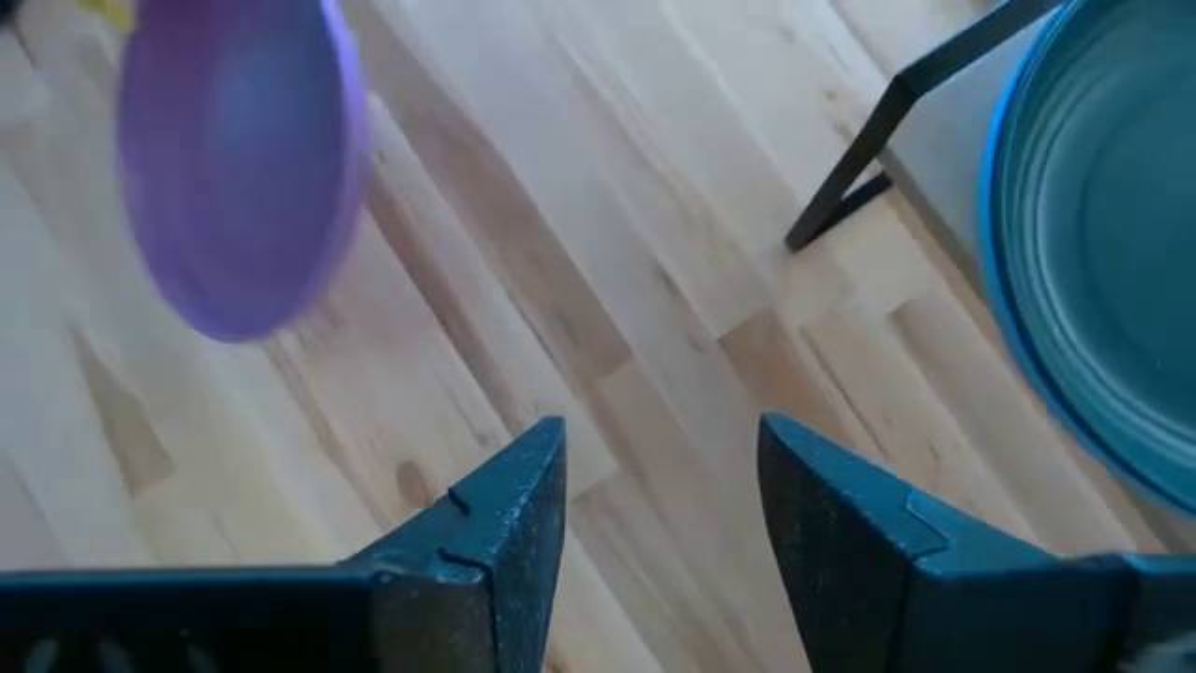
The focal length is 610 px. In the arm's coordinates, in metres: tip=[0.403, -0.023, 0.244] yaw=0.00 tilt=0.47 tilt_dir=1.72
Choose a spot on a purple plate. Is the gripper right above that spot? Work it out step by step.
Purple plate: pixel (243, 92)
Spot straight below the gripper: (660, 415)
Offset right in the image ≈ -0.203 m
Offset up in the image ≈ 0.157 m
Image right, in the arm's axes = (cos(yaw), sin(yaw)) = (cos(0.00), sin(0.00)) = (1.000, 0.000)
Image up, in the arm's axes = (-sin(yaw), cos(yaw)) = (0.000, 1.000)
Move = offset right · image right + offset up · image up = -0.203 · (1.000, 0.000) + 0.157 · (0.000, 1.000) = (-0.203, 0.157) m
Target = tip + move = (0.403, -0.023) + (-0.203, 0.157) = (0.200, 0.134) m
Distance to move = √((-0.203)² + 0.157²) = 0.257 m
Lined up (within 0.02 m)? 0.257 ≥ 0.02, so no
